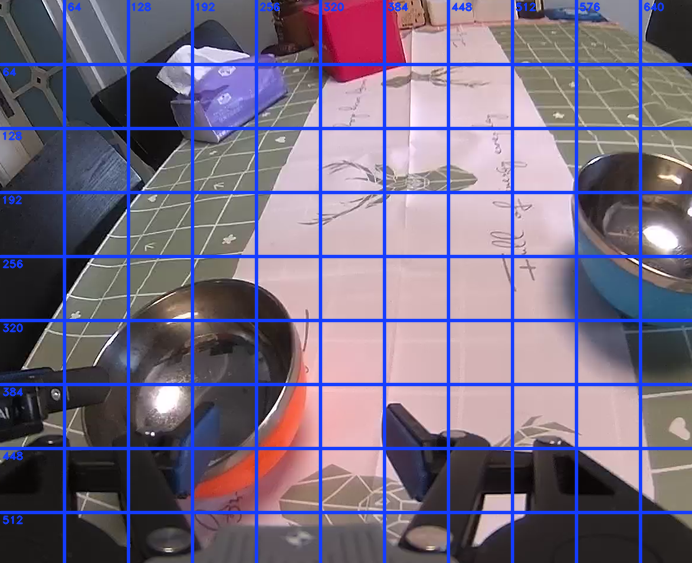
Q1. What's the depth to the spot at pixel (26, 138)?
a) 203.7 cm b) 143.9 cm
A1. b) 143.9 cm

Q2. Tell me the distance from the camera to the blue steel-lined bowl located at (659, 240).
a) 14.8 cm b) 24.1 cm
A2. b) 24.1 cm

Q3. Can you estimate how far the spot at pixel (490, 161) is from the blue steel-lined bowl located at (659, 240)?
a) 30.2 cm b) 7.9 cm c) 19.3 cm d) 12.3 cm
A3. c) 19.3 cm

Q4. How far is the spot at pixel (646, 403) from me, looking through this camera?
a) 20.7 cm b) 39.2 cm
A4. a) 20.7 cm

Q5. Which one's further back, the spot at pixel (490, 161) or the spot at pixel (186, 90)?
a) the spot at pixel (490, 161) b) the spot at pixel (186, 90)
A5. b) the spot at pixel (186, 90)

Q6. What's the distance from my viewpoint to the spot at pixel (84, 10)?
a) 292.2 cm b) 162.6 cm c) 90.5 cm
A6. c) 90.5 cm

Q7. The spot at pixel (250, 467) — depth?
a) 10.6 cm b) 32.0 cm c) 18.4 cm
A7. c) 18.4 cm

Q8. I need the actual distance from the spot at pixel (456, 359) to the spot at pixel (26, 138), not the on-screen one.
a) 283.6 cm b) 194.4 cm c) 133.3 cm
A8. b) 194.4 cm

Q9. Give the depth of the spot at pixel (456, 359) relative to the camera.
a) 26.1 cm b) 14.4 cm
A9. a) 26.1 cm

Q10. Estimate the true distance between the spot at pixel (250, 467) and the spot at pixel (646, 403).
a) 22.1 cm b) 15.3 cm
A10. a) 22.1 cm

